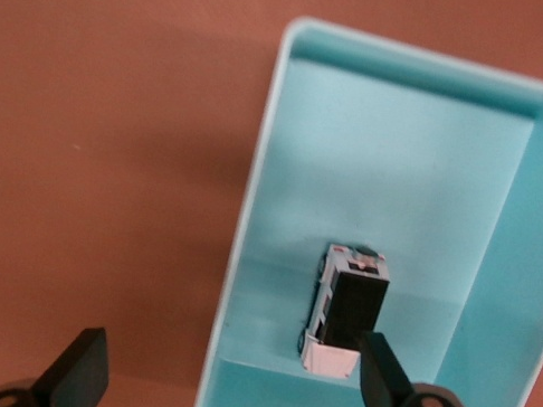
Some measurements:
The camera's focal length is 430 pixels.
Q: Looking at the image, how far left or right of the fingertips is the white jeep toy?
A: Right by 77 mm.
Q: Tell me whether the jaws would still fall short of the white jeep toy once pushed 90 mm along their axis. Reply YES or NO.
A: YES.
